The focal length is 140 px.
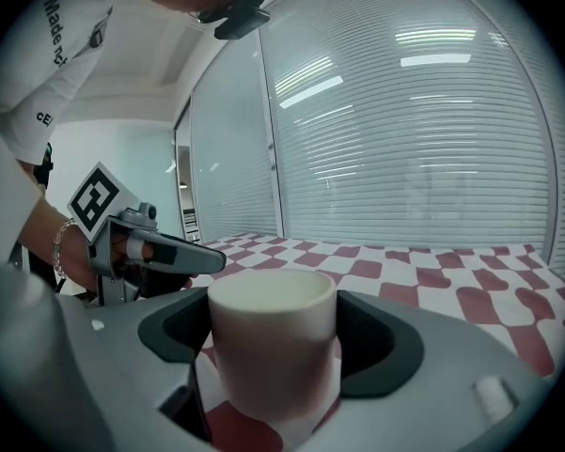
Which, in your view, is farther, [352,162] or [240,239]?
[240,239]

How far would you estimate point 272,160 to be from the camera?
65.0 cm

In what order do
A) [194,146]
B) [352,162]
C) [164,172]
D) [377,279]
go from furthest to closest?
[164,172] → [194,146] → [352,162] → [377,279]

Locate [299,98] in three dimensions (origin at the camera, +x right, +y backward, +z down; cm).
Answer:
(8.1, -50.3, -56.5)

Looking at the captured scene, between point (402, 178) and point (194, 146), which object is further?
point (194, 146)

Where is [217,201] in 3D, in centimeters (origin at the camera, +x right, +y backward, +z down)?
(-53.6, -110.4, -20.3)

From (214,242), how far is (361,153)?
0.780m

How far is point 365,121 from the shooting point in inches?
15.19

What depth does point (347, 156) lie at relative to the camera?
455 mm

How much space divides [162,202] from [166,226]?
429 mm

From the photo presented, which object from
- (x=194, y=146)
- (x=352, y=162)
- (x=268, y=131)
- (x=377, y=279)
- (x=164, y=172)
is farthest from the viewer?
(x=164, y=172)

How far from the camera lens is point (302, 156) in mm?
564

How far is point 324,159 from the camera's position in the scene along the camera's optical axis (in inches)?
20.03

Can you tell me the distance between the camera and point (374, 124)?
37.1cm

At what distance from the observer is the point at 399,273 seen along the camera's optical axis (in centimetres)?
26.7

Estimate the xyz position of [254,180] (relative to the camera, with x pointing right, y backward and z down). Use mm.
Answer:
(-158, -773, -255)

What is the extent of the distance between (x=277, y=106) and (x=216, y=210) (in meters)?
0.901

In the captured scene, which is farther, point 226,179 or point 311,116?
point 226,179

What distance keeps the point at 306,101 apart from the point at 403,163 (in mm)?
451

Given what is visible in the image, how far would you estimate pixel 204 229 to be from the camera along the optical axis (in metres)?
1.404

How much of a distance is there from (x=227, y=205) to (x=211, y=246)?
437 millimetres

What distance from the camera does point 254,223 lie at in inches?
33.09

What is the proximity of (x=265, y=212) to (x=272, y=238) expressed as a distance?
15.1 centimetres
